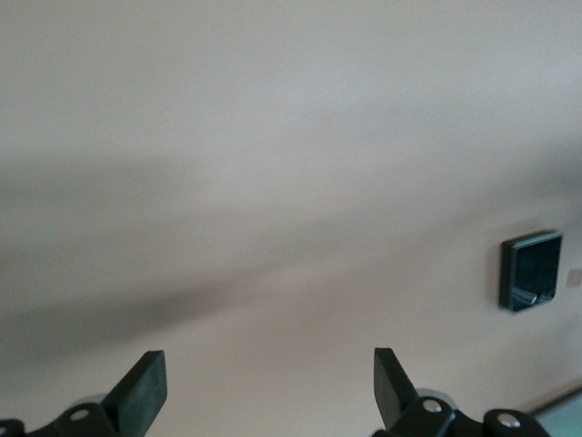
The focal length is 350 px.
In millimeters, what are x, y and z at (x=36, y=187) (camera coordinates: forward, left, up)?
(222, 163, 22)

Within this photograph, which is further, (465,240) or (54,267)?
(465,240)

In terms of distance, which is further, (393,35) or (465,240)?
(465,240)

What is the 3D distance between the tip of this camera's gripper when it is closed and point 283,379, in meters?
0.170

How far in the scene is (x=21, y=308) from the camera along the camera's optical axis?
0.762ft

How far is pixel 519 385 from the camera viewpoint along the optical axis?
43.9 centimetres

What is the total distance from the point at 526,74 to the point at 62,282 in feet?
1.437

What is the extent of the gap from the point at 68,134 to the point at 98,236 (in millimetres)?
68

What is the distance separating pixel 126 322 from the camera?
258 mm

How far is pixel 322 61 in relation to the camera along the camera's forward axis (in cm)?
26.8

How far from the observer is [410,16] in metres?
0.286

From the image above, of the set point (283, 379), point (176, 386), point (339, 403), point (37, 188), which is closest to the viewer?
point (37, 188)

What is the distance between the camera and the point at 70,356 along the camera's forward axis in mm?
249

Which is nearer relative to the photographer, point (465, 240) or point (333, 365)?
point (333, 365)

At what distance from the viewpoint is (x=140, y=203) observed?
0.245 m

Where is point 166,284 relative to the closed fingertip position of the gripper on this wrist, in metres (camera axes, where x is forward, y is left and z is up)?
(0.098, 0.084, 0.016)

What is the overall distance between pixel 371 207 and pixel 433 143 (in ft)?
0.272

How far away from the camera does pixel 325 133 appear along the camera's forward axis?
11.05 inches

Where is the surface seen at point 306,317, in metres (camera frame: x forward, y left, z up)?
(0.310, -0.011, -0.083)

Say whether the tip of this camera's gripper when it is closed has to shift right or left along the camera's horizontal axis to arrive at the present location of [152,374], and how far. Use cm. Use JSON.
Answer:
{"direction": "left", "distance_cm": 4.5}

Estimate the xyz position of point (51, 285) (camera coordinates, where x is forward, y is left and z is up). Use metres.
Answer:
(0.236, 0.164, -0.042)

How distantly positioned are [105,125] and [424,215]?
27.2 cm

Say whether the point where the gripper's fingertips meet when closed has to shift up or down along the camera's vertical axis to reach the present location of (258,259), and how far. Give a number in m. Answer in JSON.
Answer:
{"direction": "up", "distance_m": 0.033}

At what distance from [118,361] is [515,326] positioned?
0.421m

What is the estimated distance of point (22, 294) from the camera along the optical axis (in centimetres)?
23.1

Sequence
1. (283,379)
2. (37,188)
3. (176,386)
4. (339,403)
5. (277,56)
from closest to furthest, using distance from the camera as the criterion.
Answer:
(37,188) < (277,56) < (176,386) < (283,379) < (339,403)

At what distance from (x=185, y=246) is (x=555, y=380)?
51.0cm
